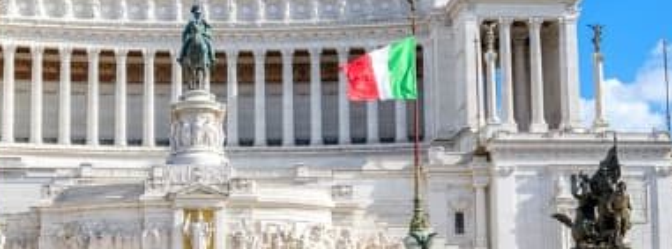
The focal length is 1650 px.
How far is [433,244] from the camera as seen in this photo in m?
74.3

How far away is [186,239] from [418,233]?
53.5ft

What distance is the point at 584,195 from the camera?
44.2 meters

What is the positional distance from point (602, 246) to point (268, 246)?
35.8 m

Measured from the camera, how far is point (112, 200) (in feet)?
260

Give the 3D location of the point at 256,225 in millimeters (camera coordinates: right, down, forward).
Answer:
(-3751, 4760, 78177)

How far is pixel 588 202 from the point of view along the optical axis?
145 feet

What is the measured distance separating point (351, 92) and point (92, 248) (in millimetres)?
15827

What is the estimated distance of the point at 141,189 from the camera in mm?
79453

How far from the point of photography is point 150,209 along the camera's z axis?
78002 mm

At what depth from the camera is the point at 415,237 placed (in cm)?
6451

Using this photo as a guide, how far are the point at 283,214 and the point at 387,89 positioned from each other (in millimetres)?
10446

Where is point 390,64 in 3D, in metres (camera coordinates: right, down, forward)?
(2.38, -2.62, 72.56)

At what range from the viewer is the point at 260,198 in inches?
3093

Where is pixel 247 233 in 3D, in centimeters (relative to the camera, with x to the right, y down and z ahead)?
(-415, 516, 7783)

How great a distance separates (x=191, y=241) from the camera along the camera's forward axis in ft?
254
